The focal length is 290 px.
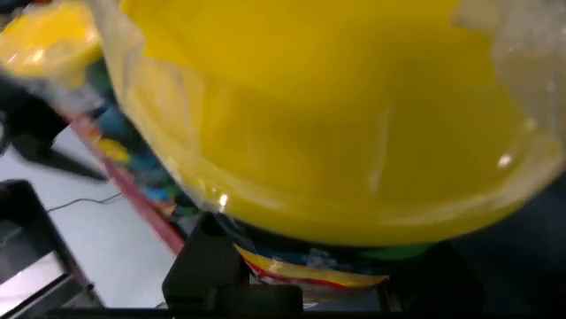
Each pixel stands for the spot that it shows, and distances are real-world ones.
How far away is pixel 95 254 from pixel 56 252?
35.68 inches

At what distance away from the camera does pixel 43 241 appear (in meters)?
0.484

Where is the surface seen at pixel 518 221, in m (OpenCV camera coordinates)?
(0.228, 0.059, 0.280)

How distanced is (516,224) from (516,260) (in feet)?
0.119

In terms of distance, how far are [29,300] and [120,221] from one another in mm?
950

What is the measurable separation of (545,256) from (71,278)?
2.020 feet

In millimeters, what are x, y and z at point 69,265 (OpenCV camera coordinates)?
(-350, 172, 472)

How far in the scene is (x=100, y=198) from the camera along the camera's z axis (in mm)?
1366

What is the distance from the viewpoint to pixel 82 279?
474 millimetres

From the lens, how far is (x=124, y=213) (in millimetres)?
1328

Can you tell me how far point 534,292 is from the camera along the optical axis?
0.245 metres

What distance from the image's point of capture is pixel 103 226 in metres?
1.299

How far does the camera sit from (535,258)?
0.261m

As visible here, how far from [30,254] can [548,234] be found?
2.269 ft

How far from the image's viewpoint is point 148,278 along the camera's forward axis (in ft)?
3.905

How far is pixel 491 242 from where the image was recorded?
0.887 ft

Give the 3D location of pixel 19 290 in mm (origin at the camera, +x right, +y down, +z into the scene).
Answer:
(-395, 194, 435)
